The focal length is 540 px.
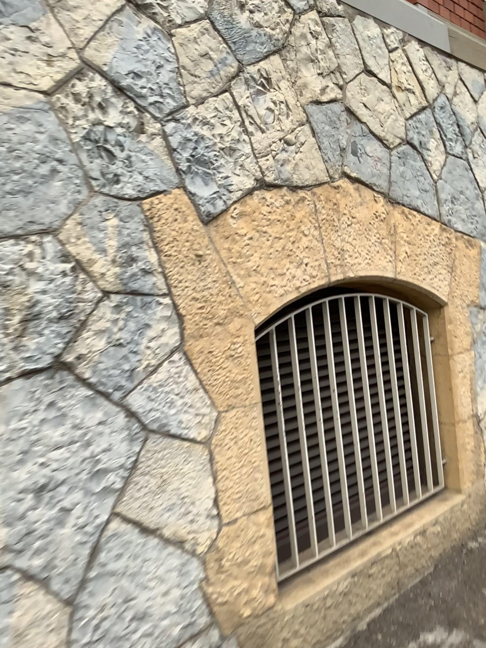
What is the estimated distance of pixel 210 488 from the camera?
1690 mm

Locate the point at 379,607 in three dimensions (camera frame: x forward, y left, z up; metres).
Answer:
(2.18, -0.56, -1.18)

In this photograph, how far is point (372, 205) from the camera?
2.38m

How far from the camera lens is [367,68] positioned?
2.40m

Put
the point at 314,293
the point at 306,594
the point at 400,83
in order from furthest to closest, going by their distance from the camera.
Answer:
the point at 400,83 > the point at 314,293 > the point at 306,594

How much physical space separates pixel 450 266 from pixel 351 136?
3.02 feet

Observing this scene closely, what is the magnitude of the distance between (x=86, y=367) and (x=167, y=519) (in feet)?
1.68

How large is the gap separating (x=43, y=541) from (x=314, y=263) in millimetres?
1316

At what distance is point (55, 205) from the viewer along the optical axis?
4.61 ft

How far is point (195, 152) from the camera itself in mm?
1728

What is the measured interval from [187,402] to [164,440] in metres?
0.13

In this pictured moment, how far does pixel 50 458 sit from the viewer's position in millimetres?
1361

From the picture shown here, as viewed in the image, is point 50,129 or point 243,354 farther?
point 243,354

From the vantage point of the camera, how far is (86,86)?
58.7 inches

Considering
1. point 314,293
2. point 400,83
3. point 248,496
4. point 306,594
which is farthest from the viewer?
point 400,83

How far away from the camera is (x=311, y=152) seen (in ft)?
6.93

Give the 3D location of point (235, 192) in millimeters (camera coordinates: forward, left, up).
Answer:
(1844, 22, 427)

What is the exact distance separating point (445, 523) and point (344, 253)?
144 centimetres

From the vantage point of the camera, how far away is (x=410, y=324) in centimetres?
259

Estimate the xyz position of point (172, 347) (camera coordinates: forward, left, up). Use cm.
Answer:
(162, 21, -9)

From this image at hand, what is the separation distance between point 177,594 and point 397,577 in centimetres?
119

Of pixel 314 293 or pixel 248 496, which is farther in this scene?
pixel 314 293

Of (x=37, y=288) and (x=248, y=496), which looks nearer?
(x=37, y=288)
